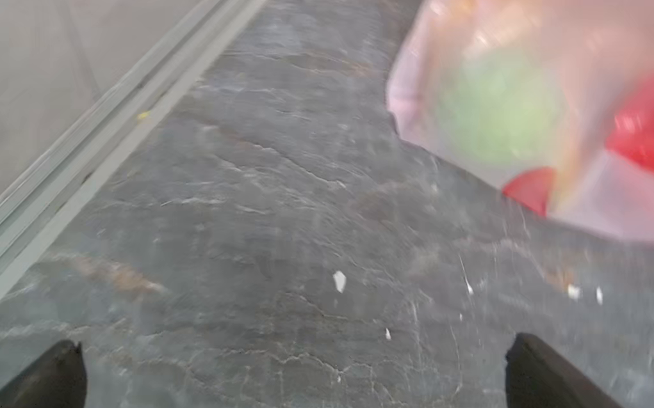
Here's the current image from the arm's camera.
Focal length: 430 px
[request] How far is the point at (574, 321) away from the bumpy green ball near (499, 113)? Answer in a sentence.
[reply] My estimate is 4.3 inches.
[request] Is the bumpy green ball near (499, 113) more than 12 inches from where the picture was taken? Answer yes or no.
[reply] No.
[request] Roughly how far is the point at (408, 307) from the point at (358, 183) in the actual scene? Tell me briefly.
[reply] ~2.9 inches
